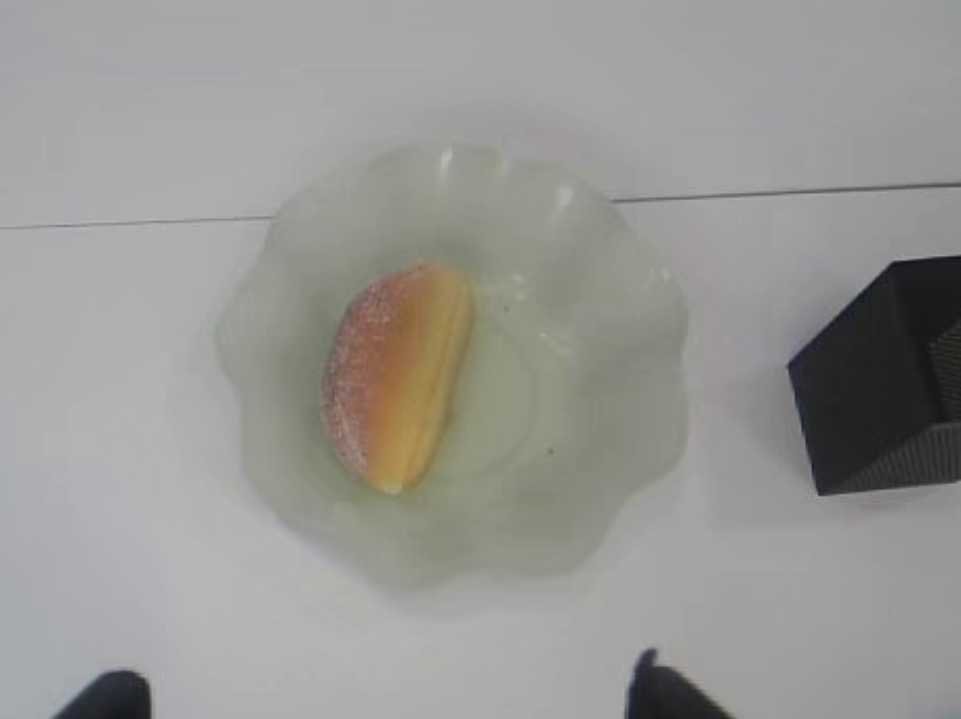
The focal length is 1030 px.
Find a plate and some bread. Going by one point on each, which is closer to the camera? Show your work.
Plate: pixel (566, 421), depth ≈ 52.2 cm
Bread: pixel (402, 337), depth ≈ 47.2 cm
Comparison: 47.2 < 52.2
Closer to the camera: bread
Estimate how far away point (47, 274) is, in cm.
54.8
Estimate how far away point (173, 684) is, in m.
0.487
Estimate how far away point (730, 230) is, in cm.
55.8
